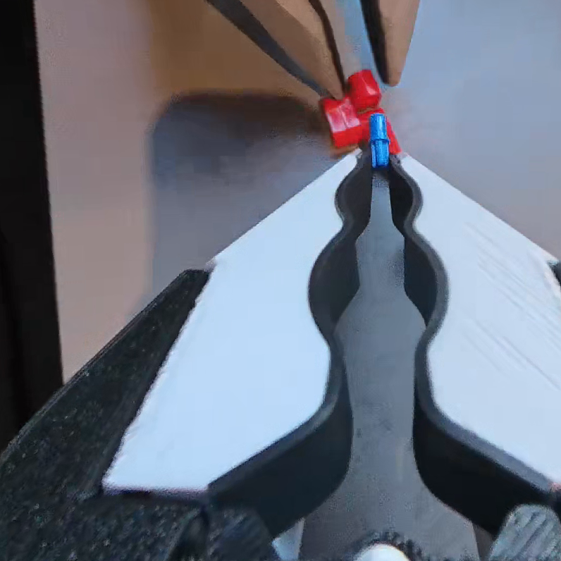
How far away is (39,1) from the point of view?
0.17 metres

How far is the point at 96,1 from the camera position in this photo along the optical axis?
17.0cm

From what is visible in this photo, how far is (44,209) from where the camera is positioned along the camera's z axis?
0.28 meters

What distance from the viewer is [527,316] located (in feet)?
0.27

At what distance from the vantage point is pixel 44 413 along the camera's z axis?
8.1cm

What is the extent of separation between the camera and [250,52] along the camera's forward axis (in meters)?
0.17
